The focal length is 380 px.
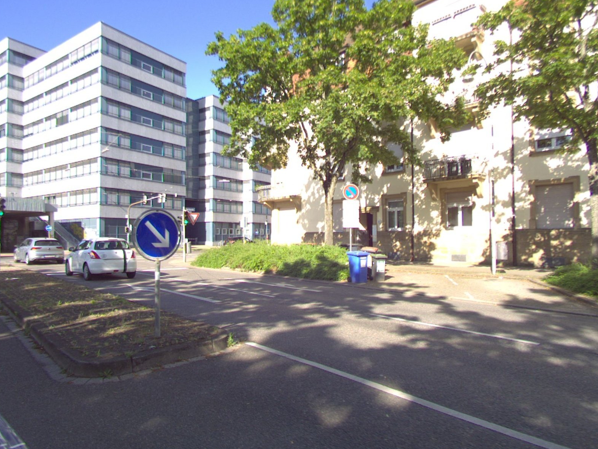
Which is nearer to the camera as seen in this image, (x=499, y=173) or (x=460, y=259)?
(x=499, y=173)

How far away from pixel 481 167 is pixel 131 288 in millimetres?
16563

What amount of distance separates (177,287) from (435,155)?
49.7 ft

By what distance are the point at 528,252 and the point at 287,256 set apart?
10897 millimetres

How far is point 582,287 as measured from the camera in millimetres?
10246

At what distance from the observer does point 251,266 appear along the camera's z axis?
1651 cm

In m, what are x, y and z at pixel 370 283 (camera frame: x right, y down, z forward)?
(2.43, 1.95, 12.99)

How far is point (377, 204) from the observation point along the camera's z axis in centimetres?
2321

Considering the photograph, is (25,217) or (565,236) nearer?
(565,236)

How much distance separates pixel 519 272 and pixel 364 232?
432 inches

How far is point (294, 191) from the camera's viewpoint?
93.0ft

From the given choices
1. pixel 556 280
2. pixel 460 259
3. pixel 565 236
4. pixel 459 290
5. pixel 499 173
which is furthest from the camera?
pixel 460 259

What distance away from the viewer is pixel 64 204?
51.6 metres

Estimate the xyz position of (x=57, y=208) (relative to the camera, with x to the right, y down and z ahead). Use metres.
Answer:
(-30.17, -1.88, 46.36)

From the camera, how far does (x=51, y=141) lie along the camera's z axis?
5375cm

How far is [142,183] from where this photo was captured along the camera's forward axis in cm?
5186

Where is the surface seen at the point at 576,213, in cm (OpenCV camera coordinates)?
(1166, -43, 1631)

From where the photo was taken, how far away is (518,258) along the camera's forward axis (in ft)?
58.2

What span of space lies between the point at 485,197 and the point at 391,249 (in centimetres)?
582

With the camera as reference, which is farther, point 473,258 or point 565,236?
point 473,258

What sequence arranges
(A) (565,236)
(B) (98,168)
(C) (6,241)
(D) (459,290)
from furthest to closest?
(C) (6,241) > (B) (98,168) > (A) (565,236) > (D) (459,290)

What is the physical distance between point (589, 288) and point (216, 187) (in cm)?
5744

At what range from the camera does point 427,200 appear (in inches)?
819
